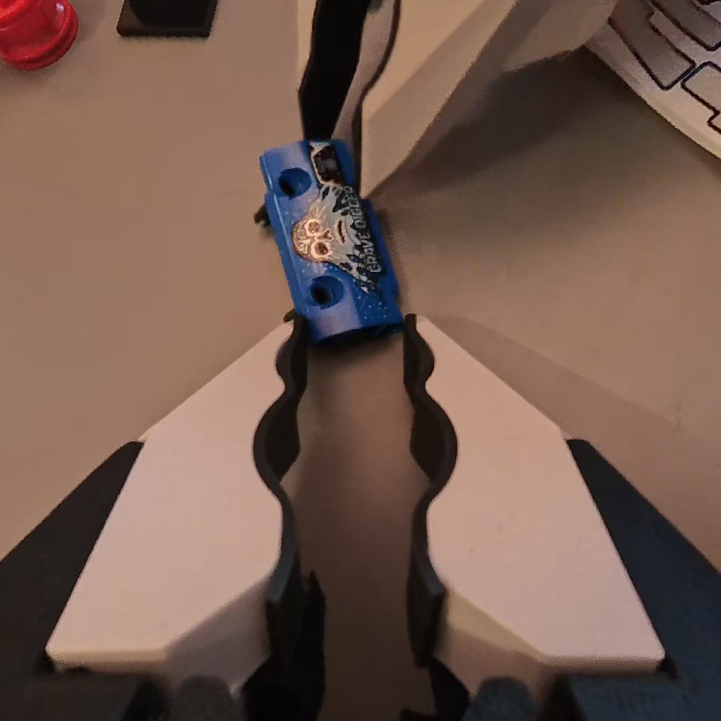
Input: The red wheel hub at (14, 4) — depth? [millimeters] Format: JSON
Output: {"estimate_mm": 194}
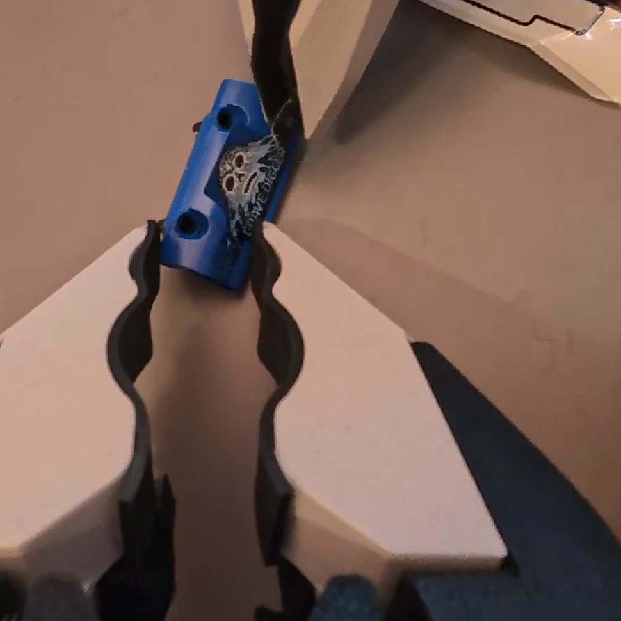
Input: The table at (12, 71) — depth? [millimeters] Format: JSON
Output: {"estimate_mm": 172}
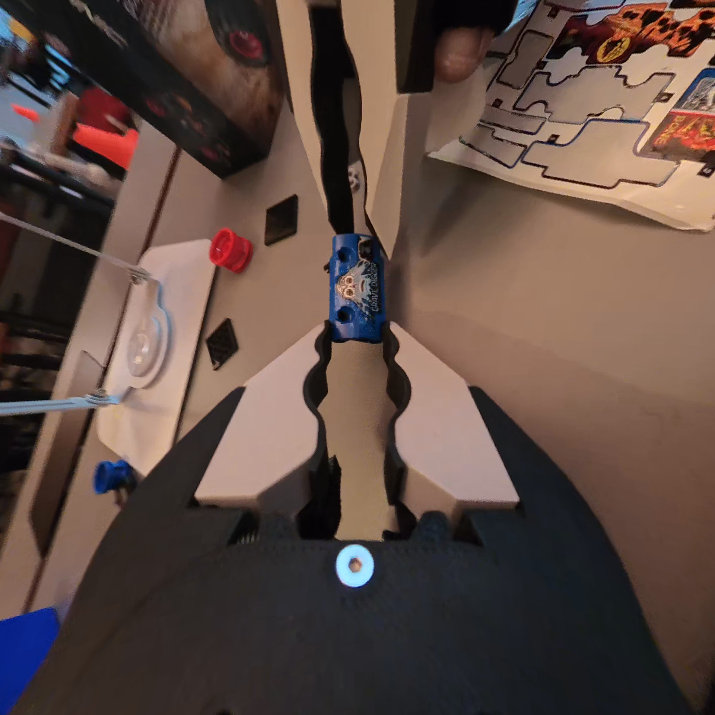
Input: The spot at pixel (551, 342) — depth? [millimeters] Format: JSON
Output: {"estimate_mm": 125}
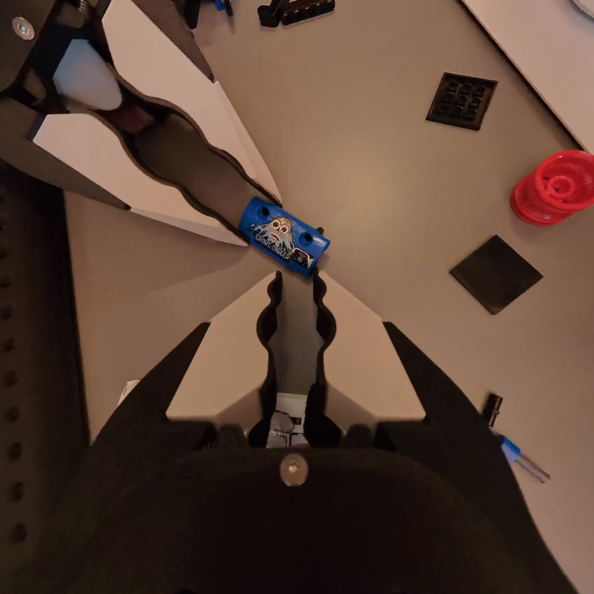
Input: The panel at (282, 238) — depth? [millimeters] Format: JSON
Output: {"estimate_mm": 147}
